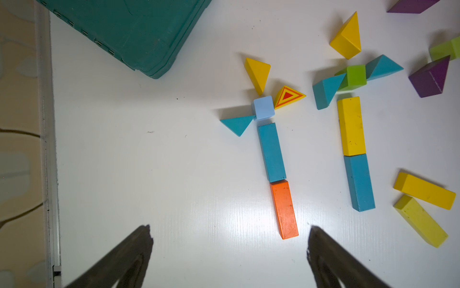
Looking down the gripper's axis, the fingertips are behind the green cube at (355, 80) by twenty centimetres.
Pointing the fingers straight at the green cube at (355, 80) calls for a shift of twenty centimetres to the right and six centimetres up.
I need to move sideways to line up with the orange bar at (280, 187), and the move is nine centimetres to the right.
